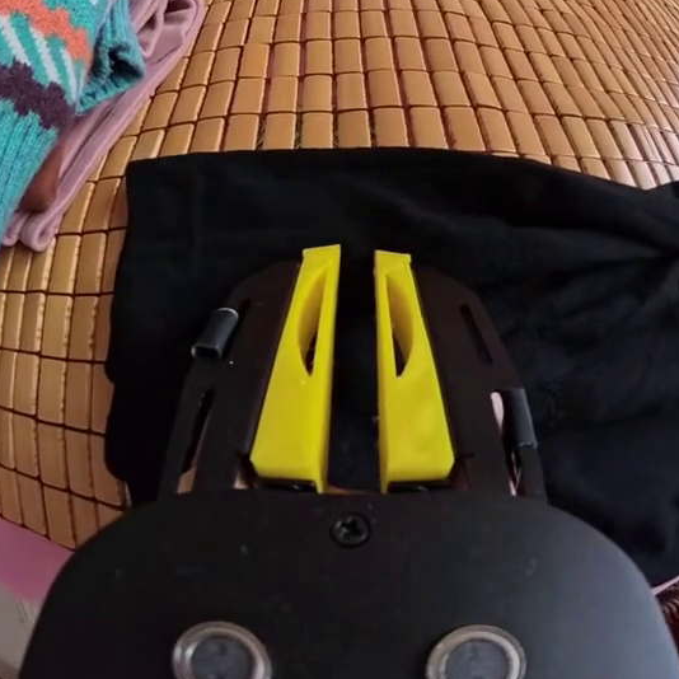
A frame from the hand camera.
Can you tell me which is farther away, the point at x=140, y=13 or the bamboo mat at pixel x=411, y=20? Farther: the bamboo mat at pixel x=411, y=20
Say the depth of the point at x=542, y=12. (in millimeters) Roughly 246 millimeters.
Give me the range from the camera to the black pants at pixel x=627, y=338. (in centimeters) The black pants at pixel x=627, y=338 sits about 18.9 centimeters away.
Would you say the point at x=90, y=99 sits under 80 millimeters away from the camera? no
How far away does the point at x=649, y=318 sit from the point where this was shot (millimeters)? It's about 188 millimeters away.
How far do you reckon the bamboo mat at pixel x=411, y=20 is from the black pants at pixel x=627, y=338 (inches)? Straight line: 12.8 inches.
